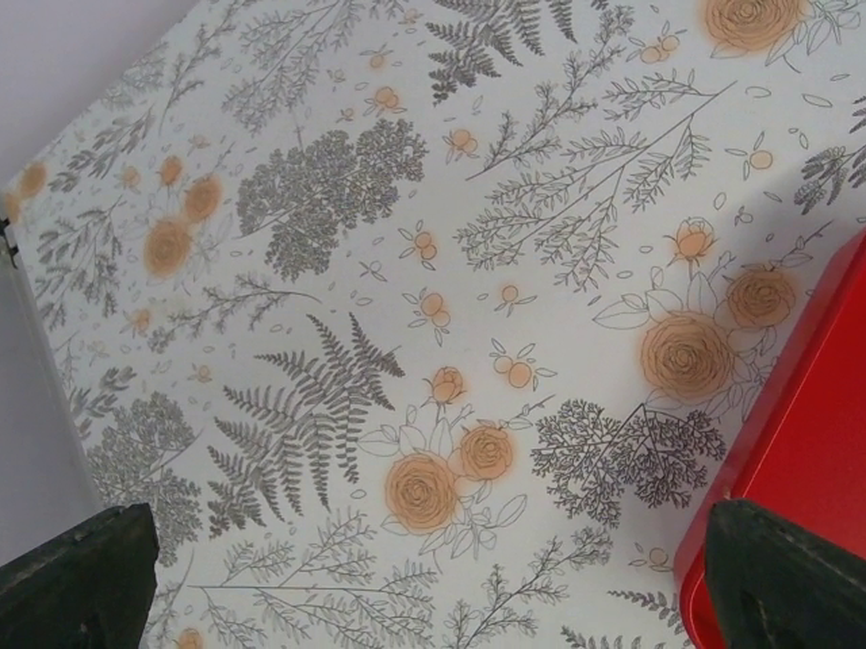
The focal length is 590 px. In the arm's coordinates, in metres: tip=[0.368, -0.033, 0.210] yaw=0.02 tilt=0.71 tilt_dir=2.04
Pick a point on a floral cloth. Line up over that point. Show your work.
Floral cloth: at (432, 235)
Going straight down, the gripper lands at: (576, 469)
Error right in the picture ≈ -0.070 m
Error up in the picture ≈ 0.125 m
Picture right, in the arm's axes = (cos(yaw), sin(yaw)) = (cos(0.02), sin(0.02)) = (1.000, 0.020)
Picture up, in the arm's axes = (-sin(yaw), cos(yaw)) = (-0.020, 1.000)
Move = error right · picture right + error up · picture up = -0.070 · (1.000, 0.020) + 0.125 · (-0.020, 1.000) = (-0.073, 0.124) m
Goal = tip + move = (0.368, -0.033) + (-0.073, 0.124) = (0.295, 0.091) m
Distance to move = √((-0.073)² + 0.124²) = 0.144 m
Lined up before the move (within 0.02 m)? 0.144 ≥ 0.02, so no
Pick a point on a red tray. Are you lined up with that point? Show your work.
Red tray: at (858, 456)
Going straight down, the gripper lands at: (576, 469)
Error right in the picture ≈ 0.113 m
Error up in the picture ≈ 0.006 m
Picture right, in the arm's axes = (cos(yaw), sin(yaw)) = (cos(0.02), sin(0.02)) = (1.000, 0.020)
Picture up, in the arm's axes = (-sin(yaw), cos(yaw)) = (-0.020, 1.000)
Move = error right · picture right + error up · picture up = 0.113 · (1.000, 0.020) + 0.006 · (-0.020, 1.000) = (0.113, 0.008) m
Goal = tip + move = (0.368, -0.033) + (0.113, 0.008) = (0.481, -0.025) m
Distance to move = √(0.113² + 0.008²) = 0.113 m
Lined up (within 0.02 m)? 0.113 ≥ 0.02, so no
